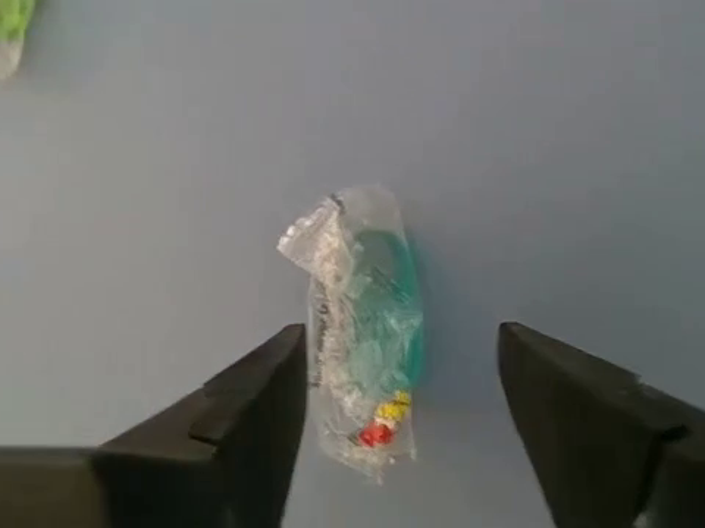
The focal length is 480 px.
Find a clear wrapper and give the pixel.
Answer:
(370,341)

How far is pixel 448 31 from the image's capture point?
128 millimetres

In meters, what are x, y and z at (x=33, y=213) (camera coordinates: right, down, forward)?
(-0.124, -0.020, 0.184)

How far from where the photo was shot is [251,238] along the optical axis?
150 mm

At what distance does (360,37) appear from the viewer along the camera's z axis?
137 mm

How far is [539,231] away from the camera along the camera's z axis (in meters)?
0.12

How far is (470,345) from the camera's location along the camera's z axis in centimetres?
12.7

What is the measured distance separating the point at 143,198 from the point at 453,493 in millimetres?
136

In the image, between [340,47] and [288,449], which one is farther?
[340,47]

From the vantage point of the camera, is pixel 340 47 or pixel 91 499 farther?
pixel 340 47

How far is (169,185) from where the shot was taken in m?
0.16

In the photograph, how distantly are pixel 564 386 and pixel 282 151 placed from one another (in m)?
0.10

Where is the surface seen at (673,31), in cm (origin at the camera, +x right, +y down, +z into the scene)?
(7.5, -5.4, 10.9)

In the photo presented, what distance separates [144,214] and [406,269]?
0.315 ft

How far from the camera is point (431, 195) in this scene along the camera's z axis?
0.13 meters

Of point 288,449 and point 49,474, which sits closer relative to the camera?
point 49,474

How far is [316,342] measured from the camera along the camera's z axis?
0.416 ft

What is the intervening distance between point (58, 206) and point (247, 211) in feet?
0.27
